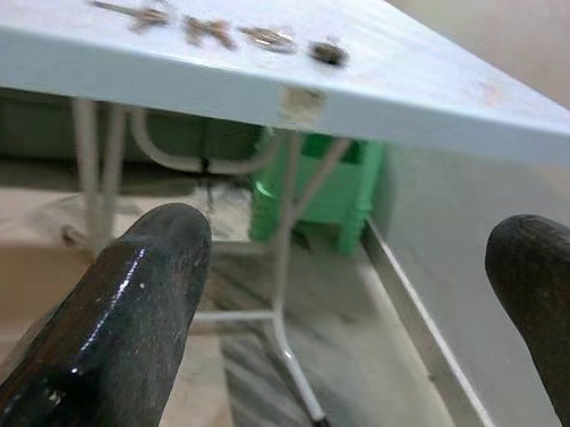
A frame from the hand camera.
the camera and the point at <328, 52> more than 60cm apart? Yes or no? No
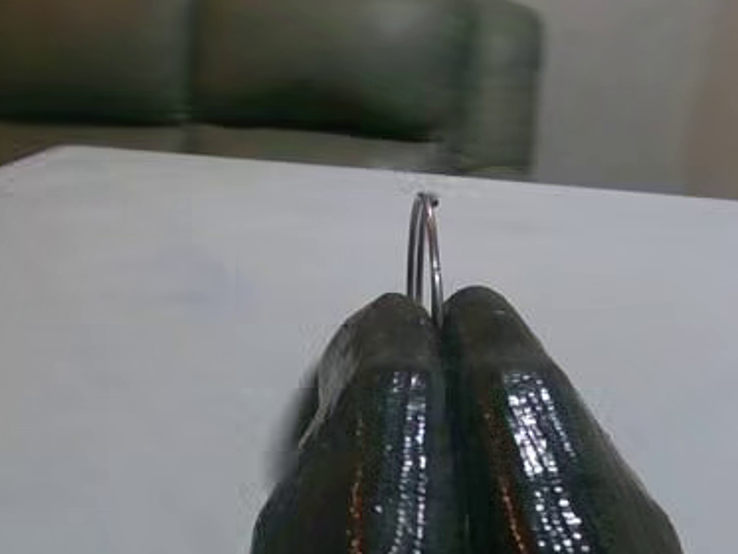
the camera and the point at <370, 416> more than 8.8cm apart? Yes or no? No
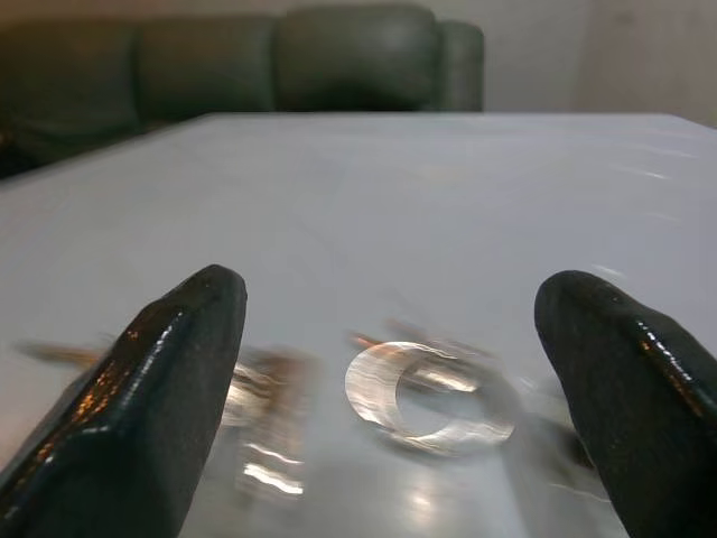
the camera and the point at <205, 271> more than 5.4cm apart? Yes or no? Yes
